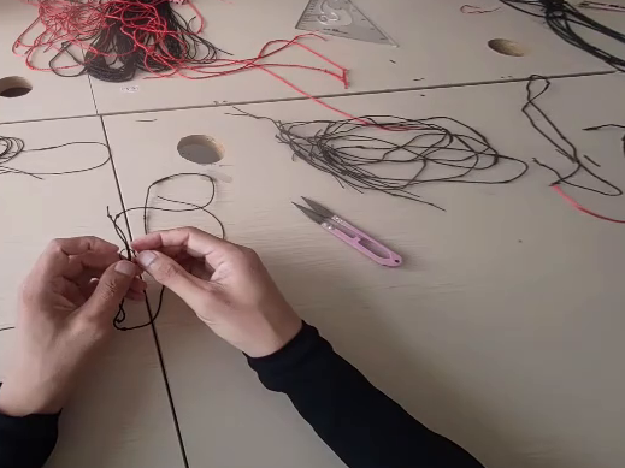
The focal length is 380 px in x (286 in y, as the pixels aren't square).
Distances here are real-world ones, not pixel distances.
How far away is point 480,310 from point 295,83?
353mm

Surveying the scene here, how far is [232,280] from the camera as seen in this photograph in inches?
11.04

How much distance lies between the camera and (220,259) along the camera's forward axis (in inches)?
11.30

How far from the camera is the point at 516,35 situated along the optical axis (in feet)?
2.330

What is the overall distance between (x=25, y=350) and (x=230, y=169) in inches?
11.29

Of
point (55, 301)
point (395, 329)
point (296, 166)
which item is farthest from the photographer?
point (296, 166)

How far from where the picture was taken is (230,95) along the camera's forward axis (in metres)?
0.460

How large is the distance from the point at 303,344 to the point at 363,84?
437mm

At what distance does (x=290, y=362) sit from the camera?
280 mm

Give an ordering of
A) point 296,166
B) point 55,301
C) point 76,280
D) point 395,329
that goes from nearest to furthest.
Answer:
point 55,301 → point 76,280 → point 395,329 → point 296,166

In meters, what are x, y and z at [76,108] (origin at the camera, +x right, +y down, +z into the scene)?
(-0.246, -0.187, 0.366)

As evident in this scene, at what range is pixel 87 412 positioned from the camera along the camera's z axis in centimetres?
25.7

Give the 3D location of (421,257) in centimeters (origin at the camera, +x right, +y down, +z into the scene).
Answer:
(8.3, 2.2, 43.8)

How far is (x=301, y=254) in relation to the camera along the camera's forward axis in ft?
1.278

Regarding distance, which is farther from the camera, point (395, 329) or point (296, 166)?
point (296, 166)

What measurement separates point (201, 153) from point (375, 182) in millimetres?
178

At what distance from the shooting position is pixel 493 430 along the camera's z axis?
1.287 ft

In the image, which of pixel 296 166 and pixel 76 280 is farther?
pixel 296 166

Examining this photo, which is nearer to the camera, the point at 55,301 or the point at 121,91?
the point at 55,301

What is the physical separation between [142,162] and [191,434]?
0.975ft

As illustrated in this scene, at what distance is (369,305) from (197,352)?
0.482 ft

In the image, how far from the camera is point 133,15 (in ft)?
1.521

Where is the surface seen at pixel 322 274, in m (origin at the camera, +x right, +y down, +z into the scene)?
(0.006, 0.044, 0.388)
